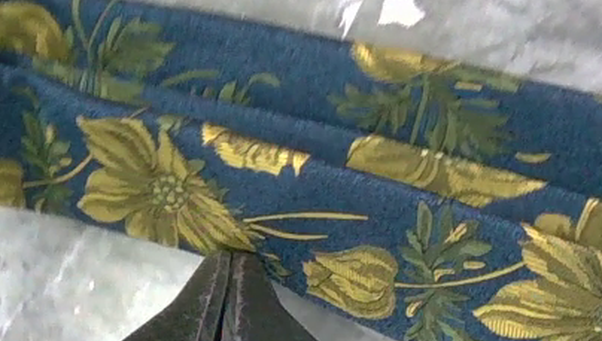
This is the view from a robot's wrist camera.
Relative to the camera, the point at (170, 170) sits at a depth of 142 mm.
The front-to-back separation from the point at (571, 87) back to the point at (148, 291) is 33 mm.
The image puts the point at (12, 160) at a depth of 150 mm.
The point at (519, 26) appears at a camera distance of 129 mm.
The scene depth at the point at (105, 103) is 144 mm.
